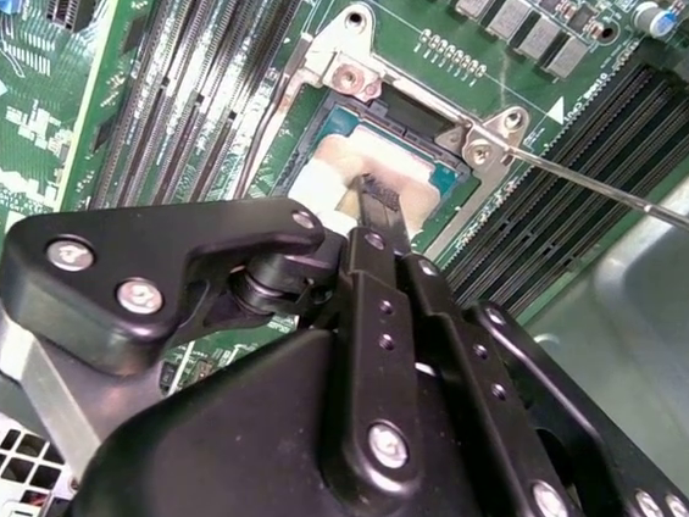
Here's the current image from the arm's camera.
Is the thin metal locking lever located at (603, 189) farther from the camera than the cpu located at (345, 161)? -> nope
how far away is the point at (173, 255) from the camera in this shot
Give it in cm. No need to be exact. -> about 8cm
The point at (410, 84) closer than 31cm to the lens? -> yep
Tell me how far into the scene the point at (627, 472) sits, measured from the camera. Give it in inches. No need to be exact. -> about 4in
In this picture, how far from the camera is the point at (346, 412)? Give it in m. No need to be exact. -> about 0.07m
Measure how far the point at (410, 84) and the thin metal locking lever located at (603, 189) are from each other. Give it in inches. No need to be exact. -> about 2in
